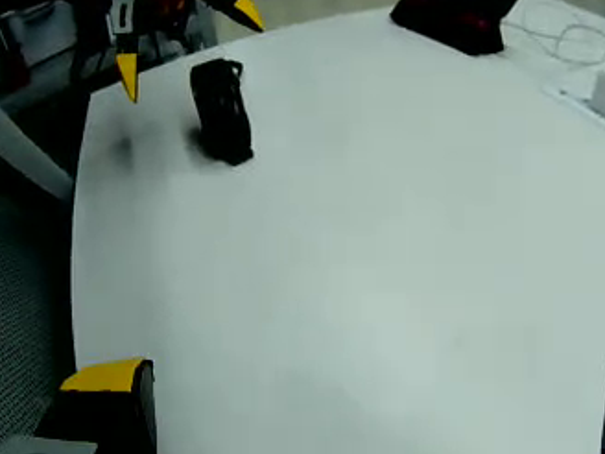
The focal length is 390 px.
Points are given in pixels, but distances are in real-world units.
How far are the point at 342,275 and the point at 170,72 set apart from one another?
50.8 cm

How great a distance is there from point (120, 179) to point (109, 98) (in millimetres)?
266

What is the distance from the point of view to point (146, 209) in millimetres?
362

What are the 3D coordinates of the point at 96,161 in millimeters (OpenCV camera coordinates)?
(-262, -72, 440)

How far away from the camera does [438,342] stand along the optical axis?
0.741ft

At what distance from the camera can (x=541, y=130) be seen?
1.152ft

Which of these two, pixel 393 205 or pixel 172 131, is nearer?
pixel 393 205

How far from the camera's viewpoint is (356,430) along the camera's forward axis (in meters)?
0.199

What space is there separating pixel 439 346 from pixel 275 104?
0.341 meters

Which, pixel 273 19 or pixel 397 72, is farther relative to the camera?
pixel 273 19

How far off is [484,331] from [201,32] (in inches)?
47.29

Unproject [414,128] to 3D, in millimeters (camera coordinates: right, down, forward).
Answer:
(115, -102, 384)

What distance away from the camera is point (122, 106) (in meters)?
0.543

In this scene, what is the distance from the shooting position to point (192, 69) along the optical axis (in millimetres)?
392

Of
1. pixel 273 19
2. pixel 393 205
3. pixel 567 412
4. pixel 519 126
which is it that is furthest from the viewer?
pixel 273 19

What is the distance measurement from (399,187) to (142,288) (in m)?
0.231

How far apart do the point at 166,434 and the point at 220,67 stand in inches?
13.34

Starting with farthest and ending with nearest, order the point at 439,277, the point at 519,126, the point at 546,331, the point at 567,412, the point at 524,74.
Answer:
the point at 524,74
the point at 519,126
the point at 439,277
the point at 546,331
the point at 567,412

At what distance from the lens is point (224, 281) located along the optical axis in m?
0.289

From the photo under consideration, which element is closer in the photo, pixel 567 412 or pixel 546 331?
pixel 567 412

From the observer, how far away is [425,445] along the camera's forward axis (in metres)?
0.185

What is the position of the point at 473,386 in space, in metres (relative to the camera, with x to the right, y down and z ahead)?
(0.094, 0.097, 0.201)

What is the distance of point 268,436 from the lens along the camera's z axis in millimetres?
205
